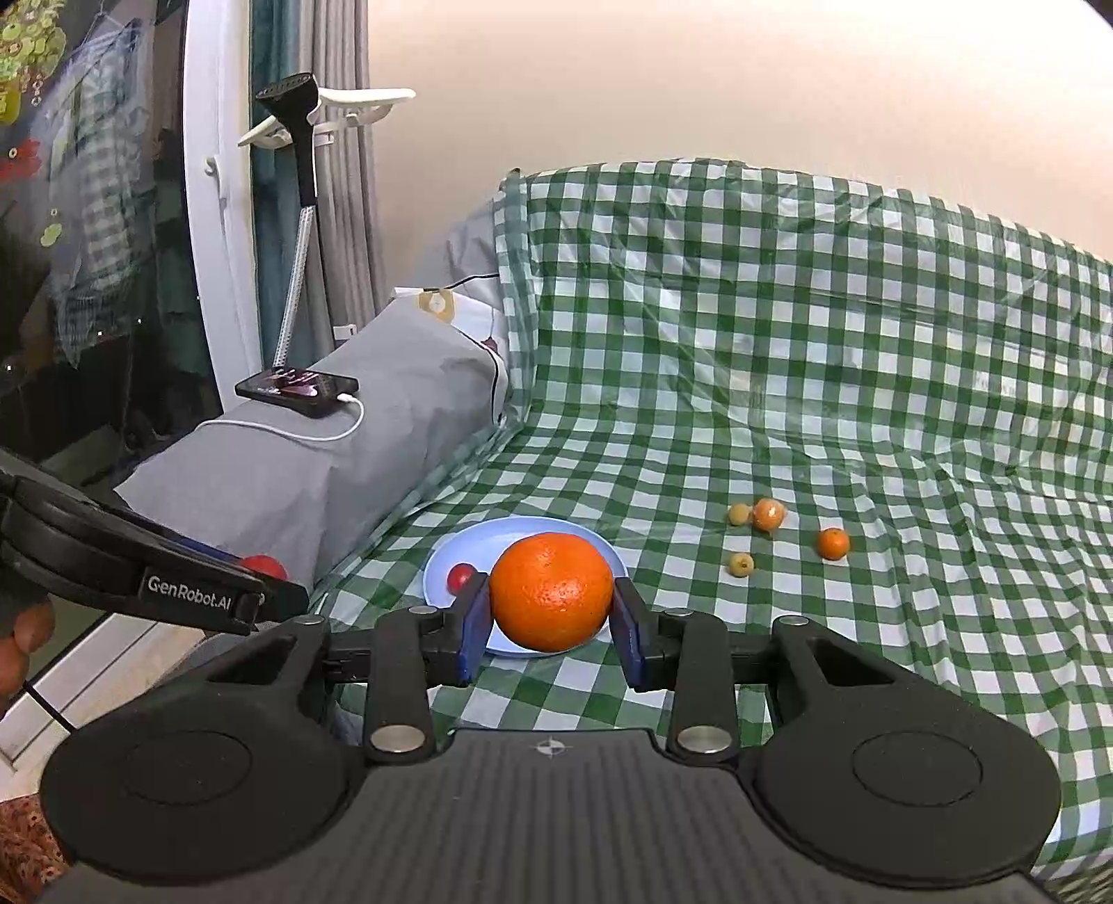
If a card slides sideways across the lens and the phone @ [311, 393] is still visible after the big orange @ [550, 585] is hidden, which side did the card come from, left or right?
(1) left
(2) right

2

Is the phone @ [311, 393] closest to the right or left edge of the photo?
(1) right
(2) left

2

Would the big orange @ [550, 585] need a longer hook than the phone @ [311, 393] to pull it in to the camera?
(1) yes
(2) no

2

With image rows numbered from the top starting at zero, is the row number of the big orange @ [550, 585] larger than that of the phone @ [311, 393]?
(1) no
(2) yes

2

